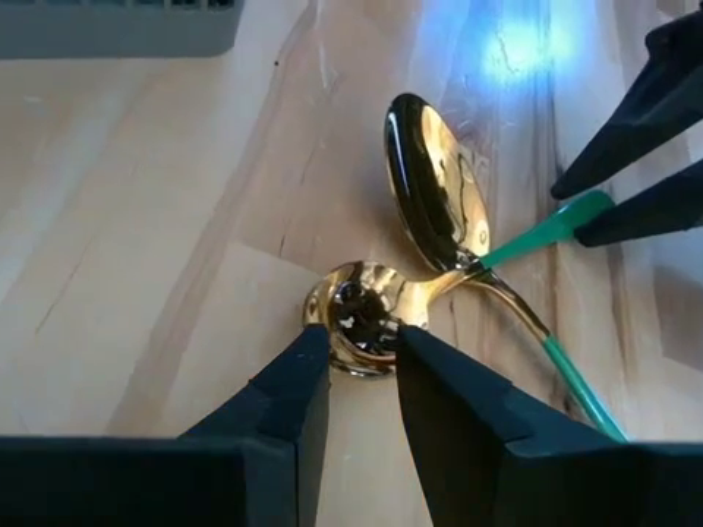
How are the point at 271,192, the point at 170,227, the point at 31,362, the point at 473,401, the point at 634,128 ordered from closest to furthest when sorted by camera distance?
the point at 473,401 → the point at 31,362 → the point at 170,227 → the point at 271,192 → the point at 634,128

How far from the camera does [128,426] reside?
0.10 m

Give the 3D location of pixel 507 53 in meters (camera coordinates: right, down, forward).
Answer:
(0.078, -0.107, 0.248)

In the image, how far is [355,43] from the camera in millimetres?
198

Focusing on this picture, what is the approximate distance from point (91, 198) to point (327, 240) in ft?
0.23

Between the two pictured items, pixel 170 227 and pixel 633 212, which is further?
pixel 633 212

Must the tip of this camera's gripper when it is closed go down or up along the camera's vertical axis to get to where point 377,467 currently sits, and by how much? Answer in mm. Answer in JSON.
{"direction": "down", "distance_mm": 35}

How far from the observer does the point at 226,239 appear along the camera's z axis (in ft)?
0.44

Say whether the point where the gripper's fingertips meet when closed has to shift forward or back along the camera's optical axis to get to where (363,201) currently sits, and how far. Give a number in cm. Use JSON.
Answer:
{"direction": "forward", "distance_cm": 5.4}

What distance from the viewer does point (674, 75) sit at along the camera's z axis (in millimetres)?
192

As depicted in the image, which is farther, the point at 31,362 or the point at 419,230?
the point at 419,230

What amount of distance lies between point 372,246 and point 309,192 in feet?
0.09

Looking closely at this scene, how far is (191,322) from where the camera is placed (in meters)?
0.12

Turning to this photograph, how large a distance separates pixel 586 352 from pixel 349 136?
0.12 meters

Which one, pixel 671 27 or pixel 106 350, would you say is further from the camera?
pixel 671 27

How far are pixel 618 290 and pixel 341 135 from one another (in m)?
0.13

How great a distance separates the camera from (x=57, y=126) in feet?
0.41

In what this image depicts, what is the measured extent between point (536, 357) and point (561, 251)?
0.05 meters

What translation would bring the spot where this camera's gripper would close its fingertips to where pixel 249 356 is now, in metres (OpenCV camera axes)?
(-0.027, 0.004, 0.014)

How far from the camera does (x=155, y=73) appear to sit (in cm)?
14.7

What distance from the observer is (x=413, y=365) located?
0.08 meters

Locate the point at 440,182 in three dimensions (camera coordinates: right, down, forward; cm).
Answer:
(2.8, -2.6, 15.4)

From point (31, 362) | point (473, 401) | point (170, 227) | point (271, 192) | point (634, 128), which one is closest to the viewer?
point (473, 401)

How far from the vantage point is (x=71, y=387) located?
101 millimetres

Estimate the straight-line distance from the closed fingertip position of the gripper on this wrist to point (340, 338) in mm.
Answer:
16

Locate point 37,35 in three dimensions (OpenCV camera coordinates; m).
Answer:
(-0.091, -0.066, 0.129)
